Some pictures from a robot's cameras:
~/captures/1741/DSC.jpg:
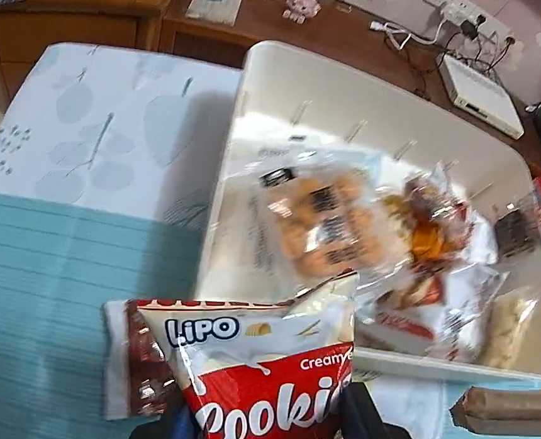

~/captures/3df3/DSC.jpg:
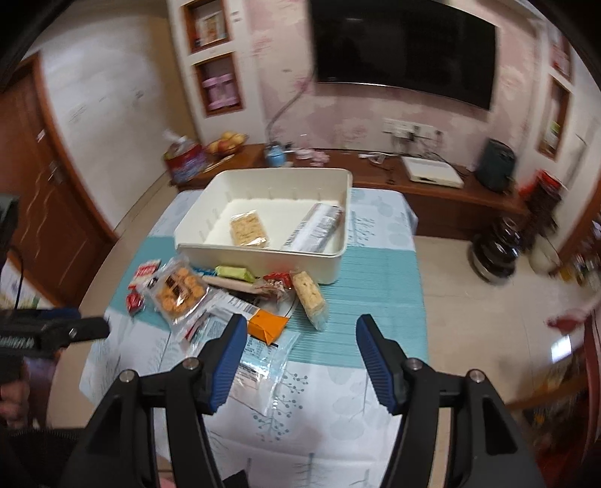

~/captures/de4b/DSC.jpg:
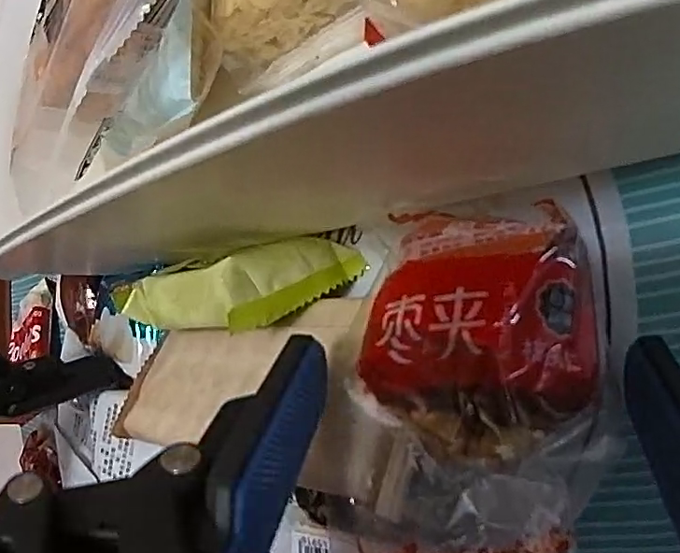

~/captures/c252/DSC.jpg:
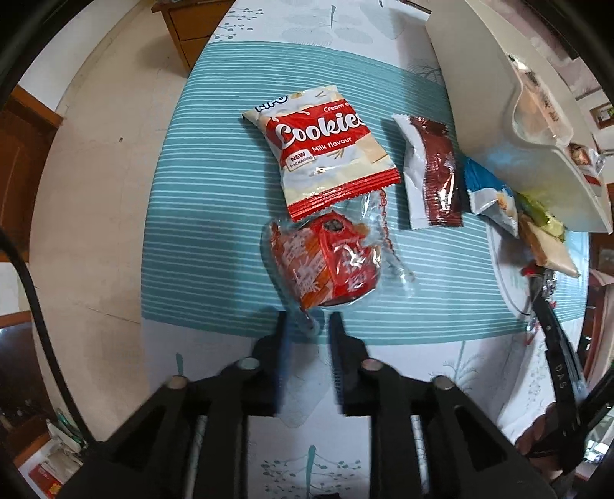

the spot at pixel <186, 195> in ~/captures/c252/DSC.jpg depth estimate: 11.0 cm.
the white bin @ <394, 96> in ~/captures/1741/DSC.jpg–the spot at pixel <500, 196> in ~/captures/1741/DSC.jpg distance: 18.1 cm.
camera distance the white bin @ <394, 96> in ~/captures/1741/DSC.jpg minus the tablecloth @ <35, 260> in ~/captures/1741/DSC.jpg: 8.5 cm.
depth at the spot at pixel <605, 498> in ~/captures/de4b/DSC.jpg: 11.8 cm.
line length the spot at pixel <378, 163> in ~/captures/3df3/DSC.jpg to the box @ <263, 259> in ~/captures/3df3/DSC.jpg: 116.4 cm.
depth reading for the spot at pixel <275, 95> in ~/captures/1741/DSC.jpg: 34.4 cm.
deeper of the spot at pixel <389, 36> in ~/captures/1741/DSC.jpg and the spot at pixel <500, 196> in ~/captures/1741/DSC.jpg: The spot at pixel <389, 36> in ~/captures/1741/DSC.jpg.
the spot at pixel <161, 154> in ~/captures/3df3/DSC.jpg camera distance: 209.1 cm.
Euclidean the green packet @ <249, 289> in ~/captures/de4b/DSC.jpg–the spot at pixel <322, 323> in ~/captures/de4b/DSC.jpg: 2.2 cm.
